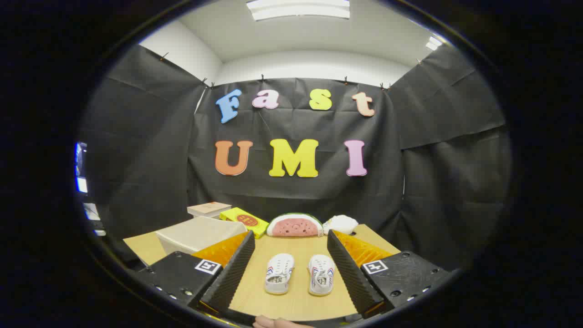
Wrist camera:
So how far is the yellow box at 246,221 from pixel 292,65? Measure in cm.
175 centimetres

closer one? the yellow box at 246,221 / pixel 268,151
the yellow box at 246,221

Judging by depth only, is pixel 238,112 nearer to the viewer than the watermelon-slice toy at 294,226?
no

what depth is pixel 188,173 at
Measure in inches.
43 inches

